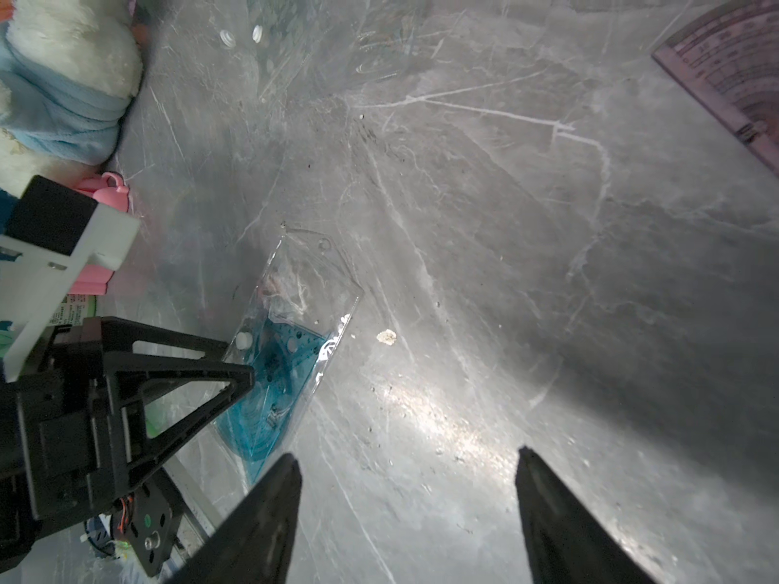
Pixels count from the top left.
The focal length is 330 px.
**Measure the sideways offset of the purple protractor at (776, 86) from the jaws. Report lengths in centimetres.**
right 14.1

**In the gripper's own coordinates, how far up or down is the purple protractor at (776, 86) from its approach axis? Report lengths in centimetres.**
up 9.6

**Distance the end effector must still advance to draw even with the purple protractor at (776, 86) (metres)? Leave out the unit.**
0.080

